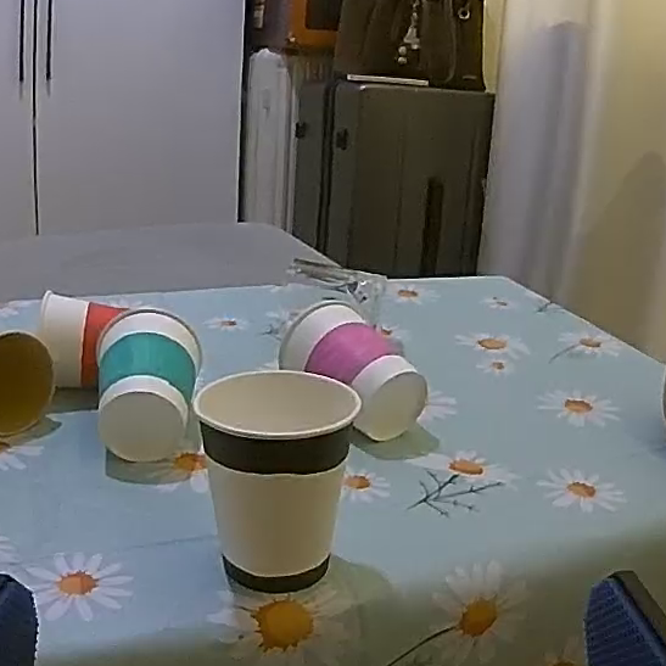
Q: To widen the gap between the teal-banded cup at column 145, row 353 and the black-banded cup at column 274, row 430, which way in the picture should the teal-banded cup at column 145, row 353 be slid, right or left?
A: Left
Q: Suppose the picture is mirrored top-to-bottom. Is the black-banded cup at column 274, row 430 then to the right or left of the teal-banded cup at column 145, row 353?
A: Right
